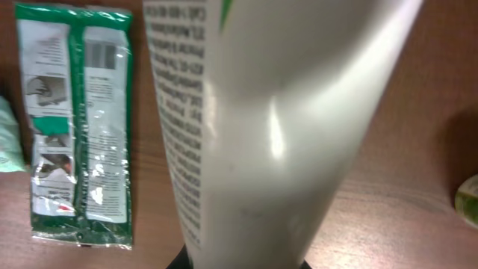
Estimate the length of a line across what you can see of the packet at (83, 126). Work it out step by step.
Physical size ≈ 12.5 cm
Endpoints: (30, 126), (128, 126)
Size in the image = 128 − 30 = 98 px
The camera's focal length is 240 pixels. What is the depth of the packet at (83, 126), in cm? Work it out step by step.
Depth = focal length × physical size ÷ size in the image = 240 × 12.5 ÷ 98 = 30.6 cm
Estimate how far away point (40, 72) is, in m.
0.285
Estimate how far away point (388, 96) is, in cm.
27.3
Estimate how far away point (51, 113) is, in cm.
29.3
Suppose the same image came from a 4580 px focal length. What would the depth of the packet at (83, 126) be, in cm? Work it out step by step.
Depth = focal length × physical size ÷ size in the image = 4580 × 12.5 ÷ 98 = 584.2 cm
